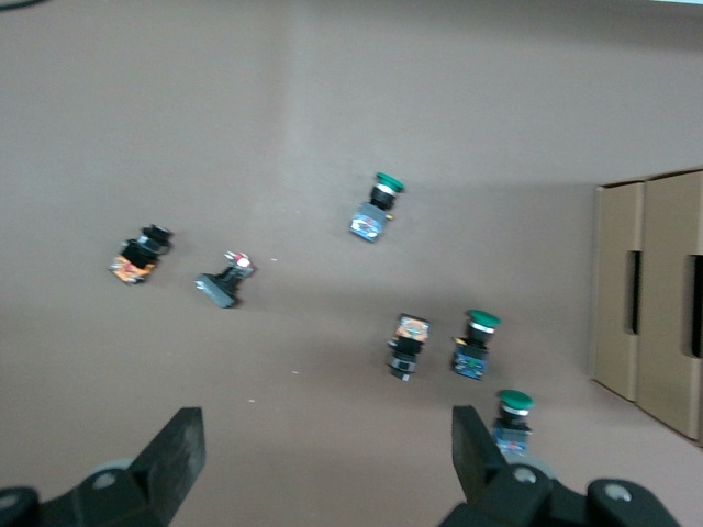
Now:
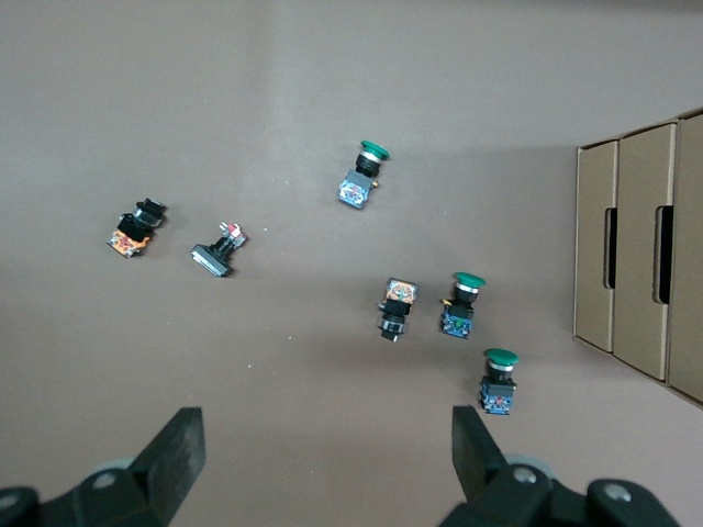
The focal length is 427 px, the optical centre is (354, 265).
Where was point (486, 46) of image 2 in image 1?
[505, 80]
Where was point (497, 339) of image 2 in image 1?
[510, 380]
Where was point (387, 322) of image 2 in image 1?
[397, 360]
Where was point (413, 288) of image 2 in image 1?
[426, 325]
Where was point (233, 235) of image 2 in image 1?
[240, 265]
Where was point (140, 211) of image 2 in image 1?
[144, 237]
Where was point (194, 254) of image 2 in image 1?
[199, 283]
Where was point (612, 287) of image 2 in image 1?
[635, 333]
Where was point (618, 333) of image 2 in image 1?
[642, 382]
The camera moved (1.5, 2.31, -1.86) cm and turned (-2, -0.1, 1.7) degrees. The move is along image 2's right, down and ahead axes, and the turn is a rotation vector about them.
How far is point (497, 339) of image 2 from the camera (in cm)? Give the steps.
In image 1: (510, 380)
Lens distortion: small
Without the rotation = (510, 380) rotated by (2, 0.1, -1.7) degrees = (513, 360)
Shift in y = 360 − 339 = 21 px
Pixels from centre = 360 − 265 = 95 px
Depth = (focal length × move down − pixels from centre × move ahead) ÷ shift = (427 × 2.31 − 95 × (-1.86)) ÷ 21 = (986.37 − (-176.7)) ÷ 21 = 1163.07 ÷ 21 = 55.4 cm
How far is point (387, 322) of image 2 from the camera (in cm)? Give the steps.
In image 1: (397, 360)
Lens distortion: small
Without the rotation = (397, 360) rotated by (2, 0.1, -1.7) degrees = (400, 343)
Shift in y = 343 − 322 = 21 px
Pixels from centre = 343 − 265 = 78 px
Depth = (focal length × move down − pixels from centre × move ahead) ÷ shift = (427 × 2.31 − 78 × (-1.86)) ÷ 21 = (986.37 − (-145.08)) ÷ 21 = 1131.45 ÷ 21 = 53.9 cm
